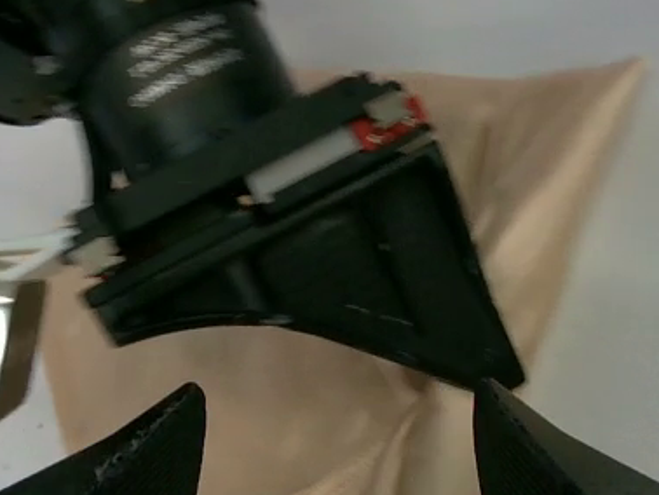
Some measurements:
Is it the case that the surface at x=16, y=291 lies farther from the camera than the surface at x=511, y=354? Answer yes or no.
no
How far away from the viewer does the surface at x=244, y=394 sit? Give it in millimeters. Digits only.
277
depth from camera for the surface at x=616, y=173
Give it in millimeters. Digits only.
229
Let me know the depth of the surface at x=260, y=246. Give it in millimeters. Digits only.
177
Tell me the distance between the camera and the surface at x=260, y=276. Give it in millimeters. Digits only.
180
